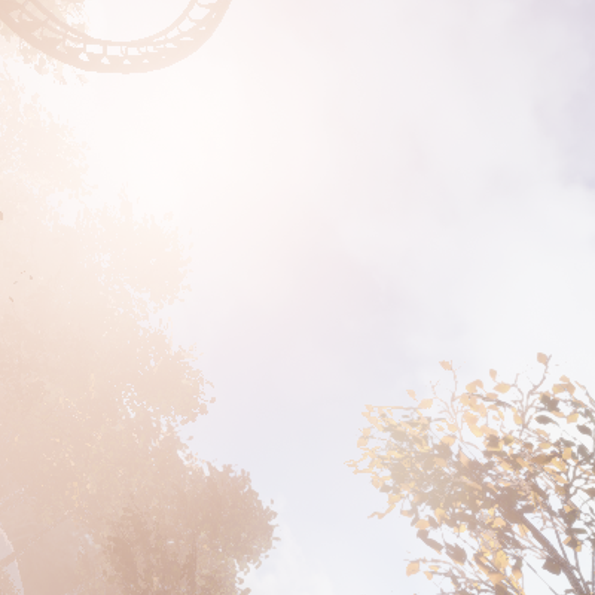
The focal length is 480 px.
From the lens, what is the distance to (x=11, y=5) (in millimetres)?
16519

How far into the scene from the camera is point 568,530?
18803 millimetres

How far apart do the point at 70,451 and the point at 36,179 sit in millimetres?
37691

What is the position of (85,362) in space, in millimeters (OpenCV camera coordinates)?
(-24932, 7774, 54687)

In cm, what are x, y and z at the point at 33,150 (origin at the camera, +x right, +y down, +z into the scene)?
(-3068, -1671, 5535)

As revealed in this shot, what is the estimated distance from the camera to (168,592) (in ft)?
154

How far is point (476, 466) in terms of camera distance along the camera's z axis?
77.2 ft

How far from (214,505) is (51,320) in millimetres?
28722

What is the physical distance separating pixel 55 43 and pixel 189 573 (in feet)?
146

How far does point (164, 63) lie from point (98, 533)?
71500 millimetres

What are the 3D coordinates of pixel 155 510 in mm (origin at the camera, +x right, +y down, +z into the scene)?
(-17826, 26798, 57365)

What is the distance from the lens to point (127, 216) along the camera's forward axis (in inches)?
2632

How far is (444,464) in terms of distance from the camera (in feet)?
69.0

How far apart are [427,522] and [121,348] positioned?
4877cm

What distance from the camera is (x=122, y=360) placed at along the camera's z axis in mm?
64870

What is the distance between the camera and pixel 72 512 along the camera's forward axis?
7657 cm

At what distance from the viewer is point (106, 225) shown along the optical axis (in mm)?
69565
